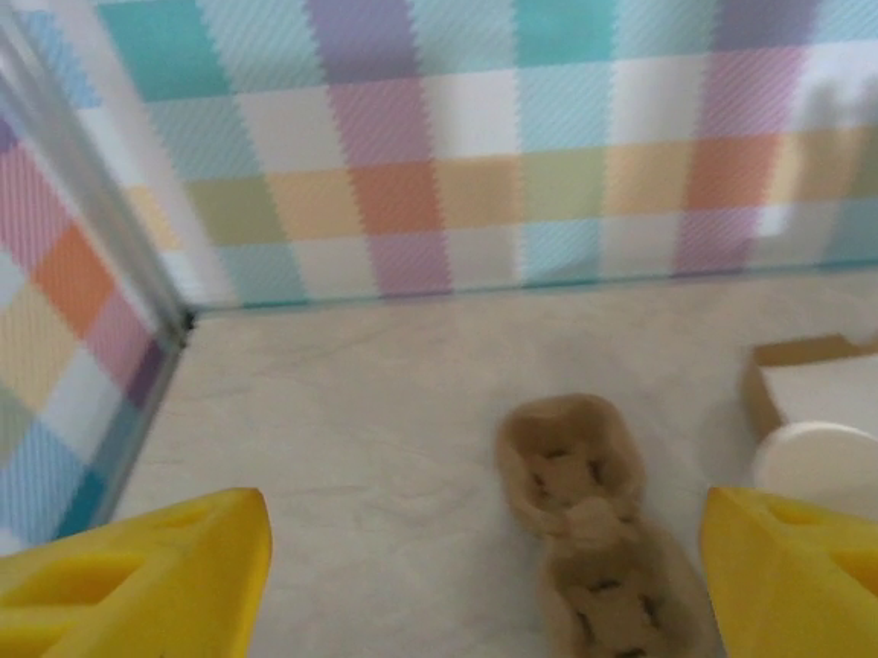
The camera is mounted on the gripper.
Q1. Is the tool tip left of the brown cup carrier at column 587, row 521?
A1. Yes

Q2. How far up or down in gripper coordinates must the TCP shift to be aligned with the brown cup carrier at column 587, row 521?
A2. Down by 0.258 m

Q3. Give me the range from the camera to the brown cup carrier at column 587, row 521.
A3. 0.423 m

